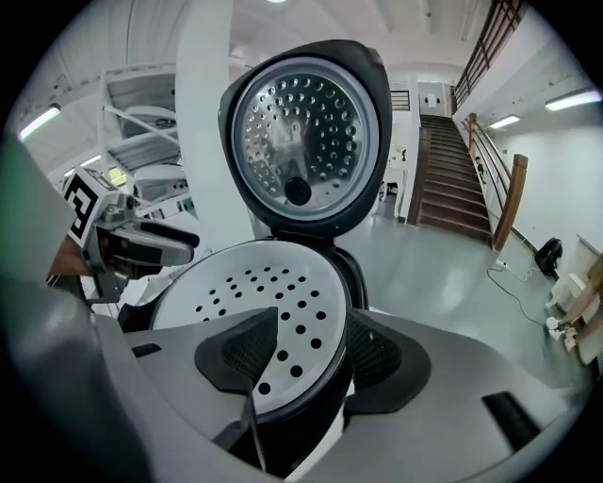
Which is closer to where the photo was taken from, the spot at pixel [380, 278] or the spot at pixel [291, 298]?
the spot at pixel [291, 298]
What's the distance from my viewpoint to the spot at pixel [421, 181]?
144.1 cm
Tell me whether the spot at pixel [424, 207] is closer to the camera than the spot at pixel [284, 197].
no
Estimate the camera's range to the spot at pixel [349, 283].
16.2 cm
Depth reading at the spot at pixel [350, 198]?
17.8 cm
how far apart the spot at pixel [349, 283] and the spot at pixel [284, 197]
16.7 cm
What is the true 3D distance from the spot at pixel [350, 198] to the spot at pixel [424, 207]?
233.4 cm
